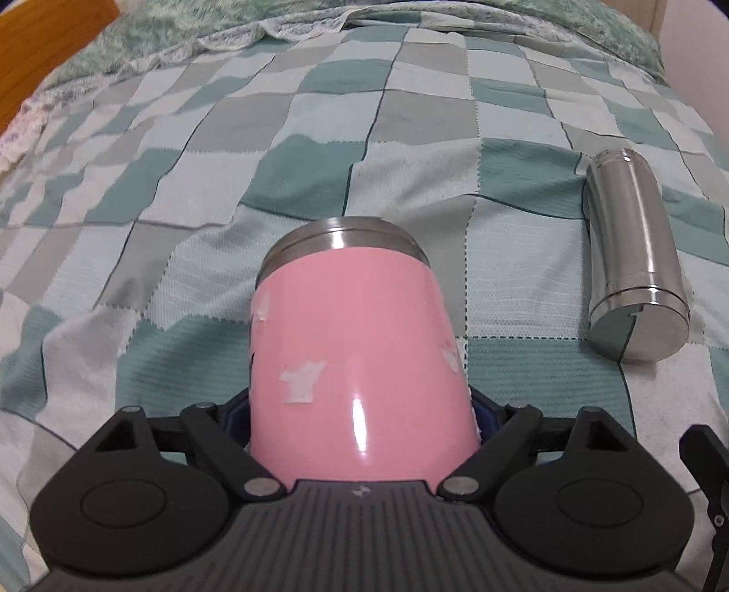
**Question:** Point (272, 141) vs the pink cup at (360, 346), which is nearer the lens?
**Answer:** pink cup at (360, 346)

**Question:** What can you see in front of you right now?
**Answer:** A pink cylindrical container with a metal rim is between black gripper fingers, with a shiny metal cylinder lying nearby on a green, grey and white patchwork quilt.

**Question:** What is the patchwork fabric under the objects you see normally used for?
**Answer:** Covering a bed

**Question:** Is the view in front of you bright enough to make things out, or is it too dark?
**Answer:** Bright enough to see clearly

